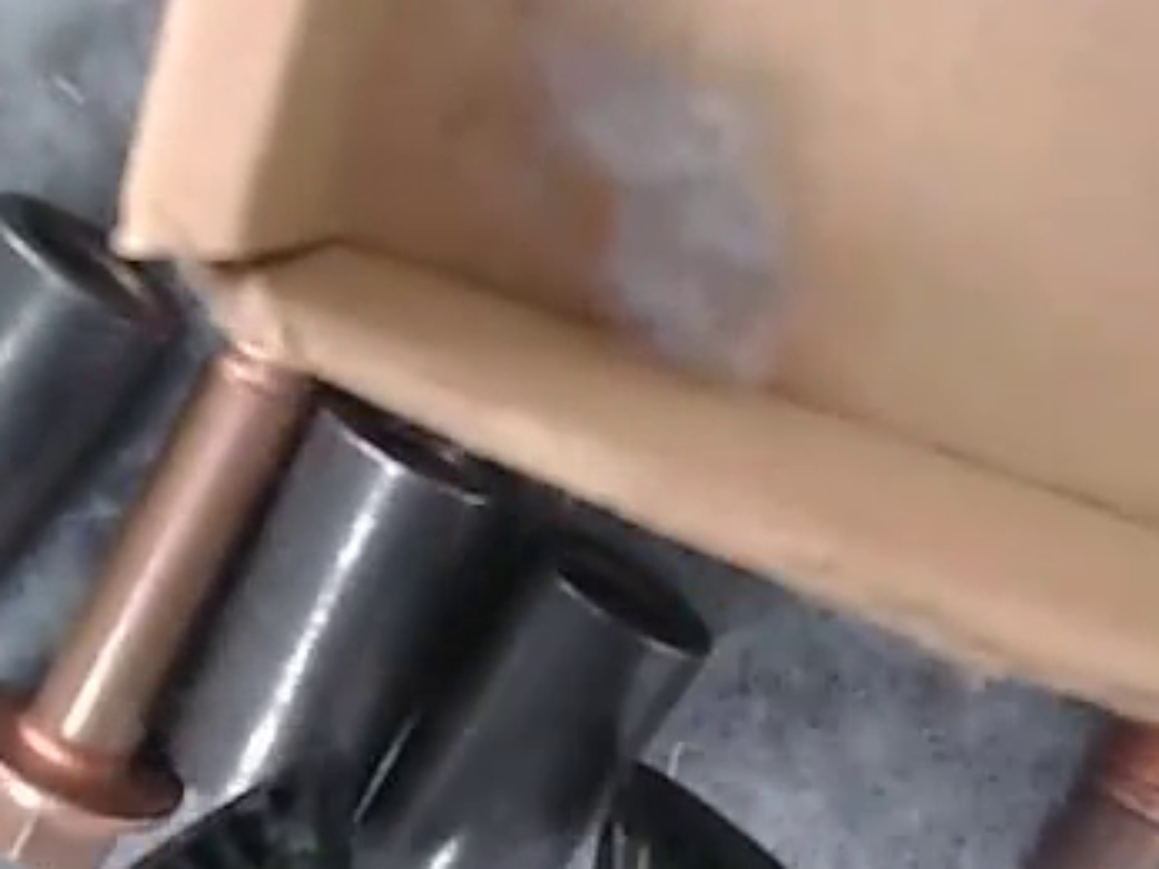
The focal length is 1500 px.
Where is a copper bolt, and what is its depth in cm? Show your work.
Pixel: (115, 650)
Endpoints: (33, 868), (190, 396)
Span in pixels = √((190 − 33)² + (868 − 396)²) = 497 px
True span ≈ 4.4 cm
Distance from the camera = focal length × true span ÷ span in pixels = 1500 × 4.4 ÷ 497 = 13.3 cm
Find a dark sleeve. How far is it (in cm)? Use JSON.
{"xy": [516, 736], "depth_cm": 13.3}
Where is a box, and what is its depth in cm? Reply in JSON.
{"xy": [799, 482], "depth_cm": 10.5}
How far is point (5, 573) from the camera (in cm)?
13.9
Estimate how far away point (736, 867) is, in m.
0.115
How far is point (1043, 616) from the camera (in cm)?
9.6
